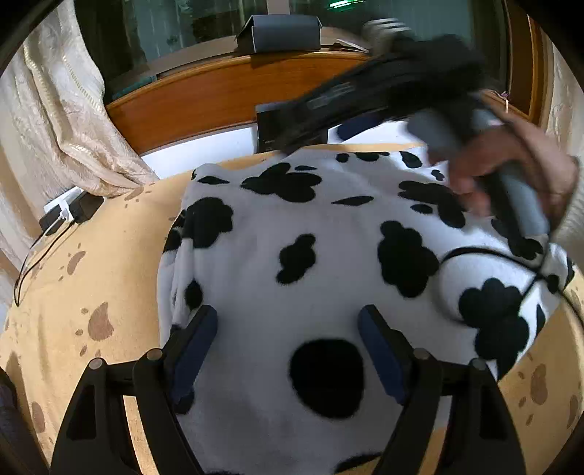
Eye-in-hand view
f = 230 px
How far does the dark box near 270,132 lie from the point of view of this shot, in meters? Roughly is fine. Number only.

0.31

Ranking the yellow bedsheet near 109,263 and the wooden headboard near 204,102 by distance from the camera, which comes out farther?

wooden headboard

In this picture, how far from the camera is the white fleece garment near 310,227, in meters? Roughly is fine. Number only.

0.16

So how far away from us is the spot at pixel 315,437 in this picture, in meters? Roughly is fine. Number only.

0.08

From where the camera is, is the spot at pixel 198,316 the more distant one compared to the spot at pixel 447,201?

No

